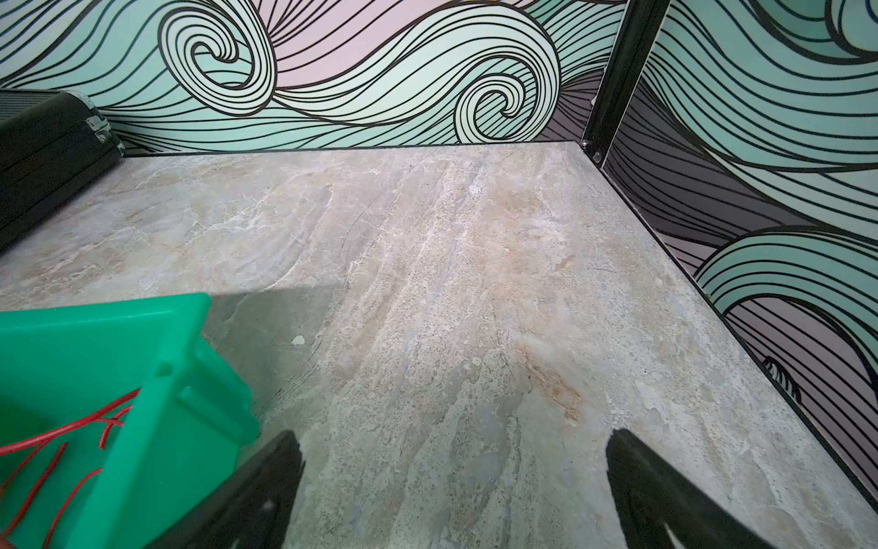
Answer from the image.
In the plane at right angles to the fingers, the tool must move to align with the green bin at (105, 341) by 5.8 in to the left and 0.1 in up.
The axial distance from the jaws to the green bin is 1.8 in.
